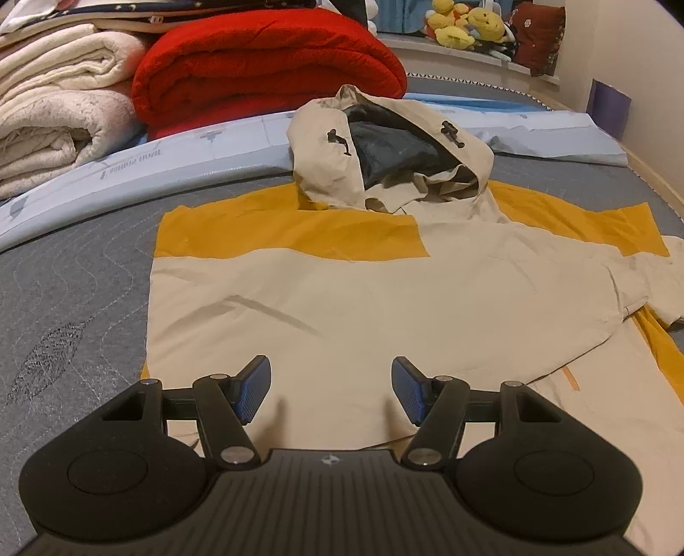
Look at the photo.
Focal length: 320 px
[INFO] the spot at (459,116) observed depth: 59.5 centimetres
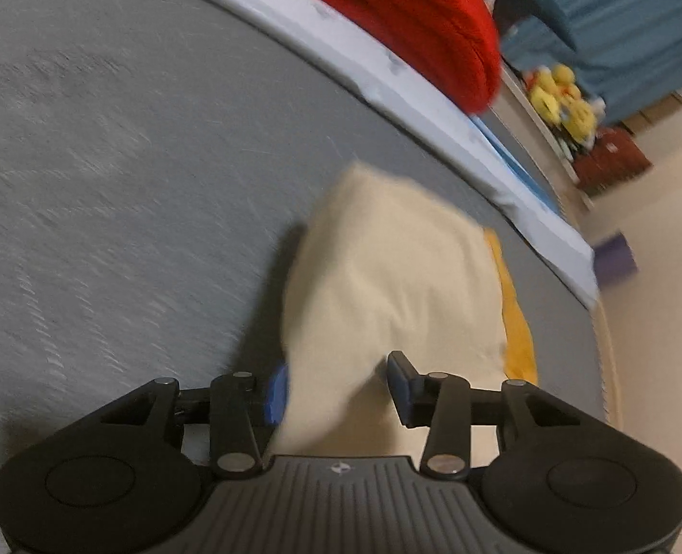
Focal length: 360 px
[INFO] the spot at (344,116) observed depth: 46.3 centimetres
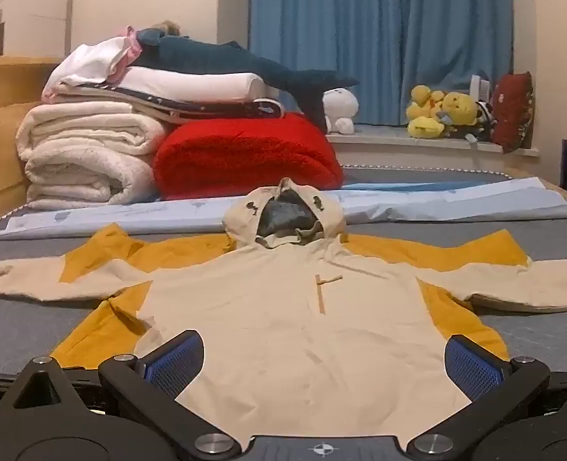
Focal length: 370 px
[INFO] the spot at (504,66) observed depth: 189.9 centimetres
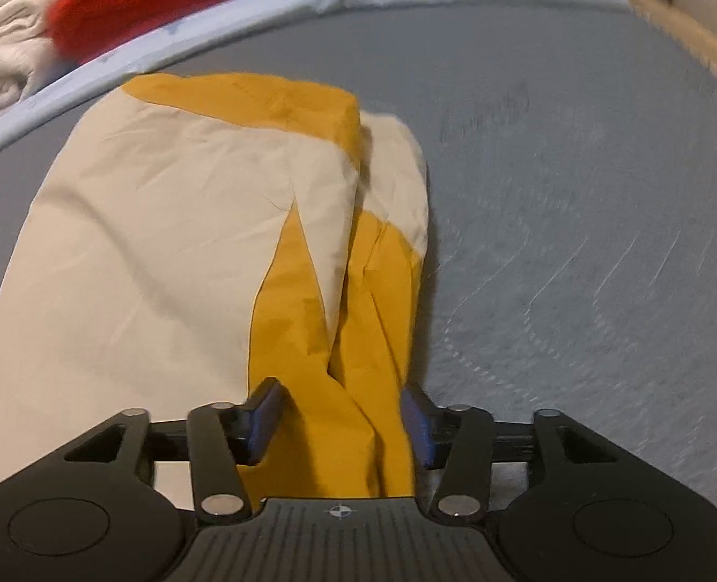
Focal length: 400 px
[INFO] the spot at (491,564) observed depth: 4.2 centimetres
